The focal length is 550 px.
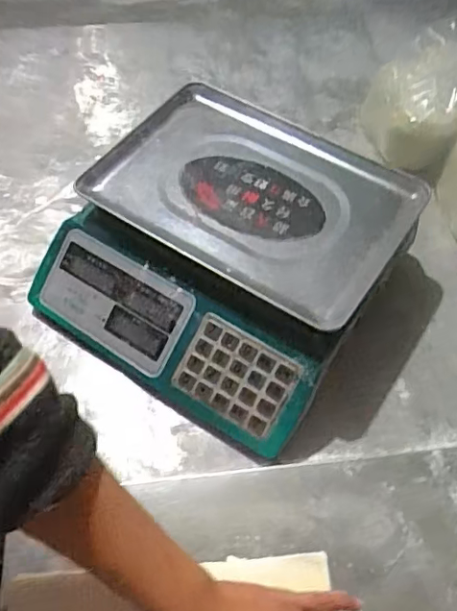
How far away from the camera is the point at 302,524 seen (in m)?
0.516

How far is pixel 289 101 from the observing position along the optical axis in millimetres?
881

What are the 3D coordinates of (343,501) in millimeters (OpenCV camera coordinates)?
(112, 191, 529)

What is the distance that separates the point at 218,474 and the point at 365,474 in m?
0.147

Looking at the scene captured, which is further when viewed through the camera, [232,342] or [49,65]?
[49,65]

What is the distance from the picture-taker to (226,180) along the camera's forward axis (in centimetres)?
63.8

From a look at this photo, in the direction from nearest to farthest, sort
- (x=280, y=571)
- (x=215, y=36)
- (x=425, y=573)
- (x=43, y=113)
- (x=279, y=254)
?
(x=280, y=571) → (x=425, y=573) → (x=279, y=254) → (x=43, y=113) → (x=215, y=36)

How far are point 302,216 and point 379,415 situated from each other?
0.232 m

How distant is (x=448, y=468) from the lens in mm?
551

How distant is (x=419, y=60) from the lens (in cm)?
77.1

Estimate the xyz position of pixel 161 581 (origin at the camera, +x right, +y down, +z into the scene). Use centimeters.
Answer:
(-4.4, 18.2, 35.8)

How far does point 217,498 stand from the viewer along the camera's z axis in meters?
0.529

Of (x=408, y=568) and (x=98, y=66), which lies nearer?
(x=408, y=568)

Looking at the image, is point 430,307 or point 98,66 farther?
point 98,66

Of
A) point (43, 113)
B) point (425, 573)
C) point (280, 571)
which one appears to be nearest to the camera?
point (280, 571)

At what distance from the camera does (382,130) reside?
2.609 ft

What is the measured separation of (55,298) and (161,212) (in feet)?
0.530

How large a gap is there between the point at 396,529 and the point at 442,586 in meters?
0.059

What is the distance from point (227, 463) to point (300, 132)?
1.348 feet

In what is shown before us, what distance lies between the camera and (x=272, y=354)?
54.6cm

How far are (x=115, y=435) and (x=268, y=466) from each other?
165 mm

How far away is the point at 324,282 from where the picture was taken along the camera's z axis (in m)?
0.554

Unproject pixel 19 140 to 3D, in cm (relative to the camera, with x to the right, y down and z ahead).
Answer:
(-31.2, -24.6, 83.0)
